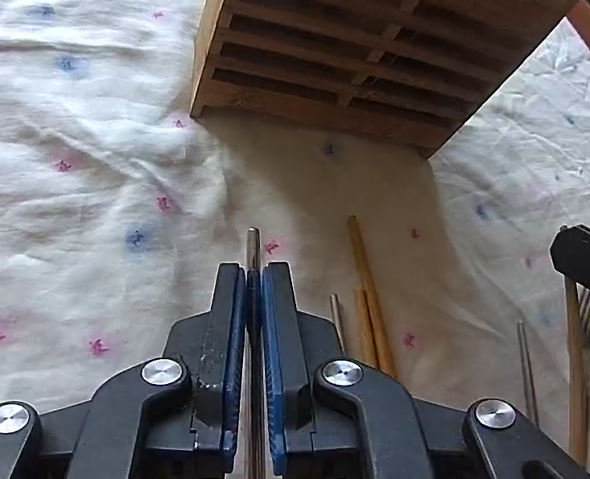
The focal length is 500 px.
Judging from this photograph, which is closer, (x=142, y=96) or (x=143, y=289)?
(x=143, y=289)

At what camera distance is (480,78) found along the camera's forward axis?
221 millimetres

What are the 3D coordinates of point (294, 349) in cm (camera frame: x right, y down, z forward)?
(0.0, 1.9, 8.5)

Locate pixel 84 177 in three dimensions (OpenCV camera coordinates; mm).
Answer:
(-87, -24, 192)

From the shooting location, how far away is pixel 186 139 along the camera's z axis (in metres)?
0.22

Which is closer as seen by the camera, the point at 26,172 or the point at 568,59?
the point at 26,172

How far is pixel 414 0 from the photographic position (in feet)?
0.57

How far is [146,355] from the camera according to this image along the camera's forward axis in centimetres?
17.4

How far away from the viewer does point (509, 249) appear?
0.27 metres

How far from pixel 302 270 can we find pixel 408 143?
0.10 m

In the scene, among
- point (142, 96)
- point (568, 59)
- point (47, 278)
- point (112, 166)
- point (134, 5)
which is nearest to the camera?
point (47, 278)

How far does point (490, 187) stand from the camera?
0.29 m

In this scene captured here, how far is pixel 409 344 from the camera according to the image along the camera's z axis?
0.22 metres

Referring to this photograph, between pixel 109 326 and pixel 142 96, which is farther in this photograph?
pixel 142 96

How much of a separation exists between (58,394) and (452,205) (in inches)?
8.48

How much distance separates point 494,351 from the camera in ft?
0.77

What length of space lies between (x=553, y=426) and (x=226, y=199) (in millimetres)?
210

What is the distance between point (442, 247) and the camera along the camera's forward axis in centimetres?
25.1

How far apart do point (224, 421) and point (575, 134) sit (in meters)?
0.39

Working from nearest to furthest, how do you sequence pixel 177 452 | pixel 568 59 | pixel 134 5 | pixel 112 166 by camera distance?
pixel 177 452 → pixel 112 166 → pixel 134 5 → pixel 568 59

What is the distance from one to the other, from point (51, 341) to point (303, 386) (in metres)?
0.12

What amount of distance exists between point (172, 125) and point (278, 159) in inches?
2.08

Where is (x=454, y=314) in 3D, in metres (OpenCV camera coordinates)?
(0.078, 0.039, 0.236)
